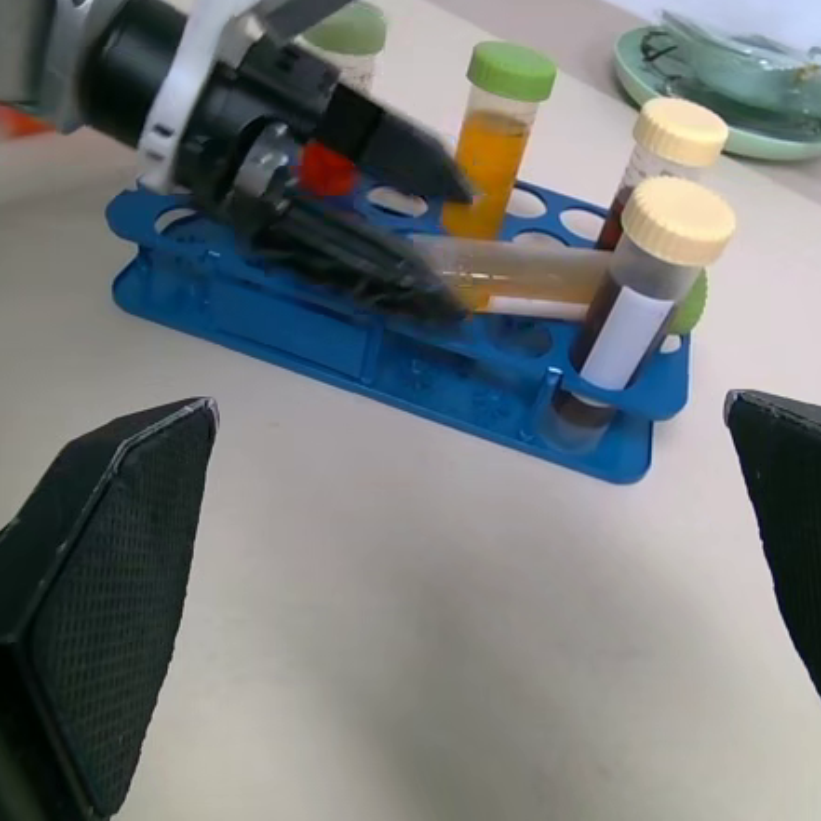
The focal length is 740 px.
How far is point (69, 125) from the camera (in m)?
0.238
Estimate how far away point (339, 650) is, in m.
0.232
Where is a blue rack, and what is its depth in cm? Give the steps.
Location: (481, 378)
Edge pixels: (130, 263), (671, 416)
Size in pixels = sqrt((671 - 130)^2 + (416 - 263)^2) = 562 px
Real size ≈ 23.5 cm
Distance = focal length * real size / size in pixels = 740 * 23.5 / 562 = 30.9 cm
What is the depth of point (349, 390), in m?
0.310
